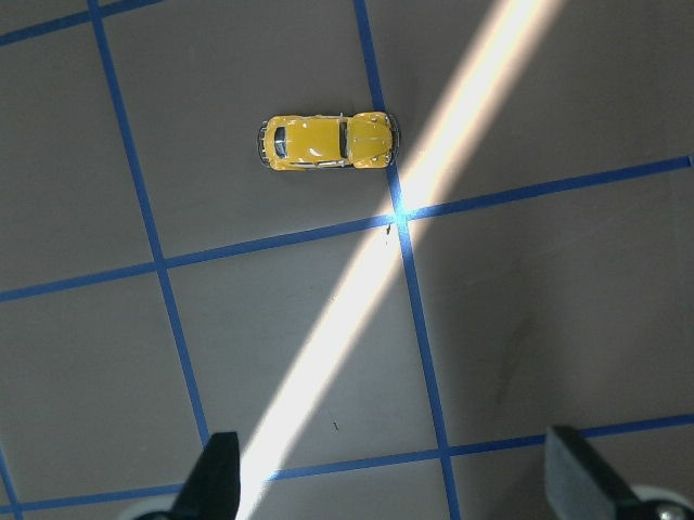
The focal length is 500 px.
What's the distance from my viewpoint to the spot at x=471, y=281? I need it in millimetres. Seen from the camera, the spot at x=471, y=281 lies at a depth of 471 millimetres.
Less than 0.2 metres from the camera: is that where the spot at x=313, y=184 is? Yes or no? no
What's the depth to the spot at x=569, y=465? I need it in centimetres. From the lens, the spot at x=569, y=465 is about 13.0 centimetres away.
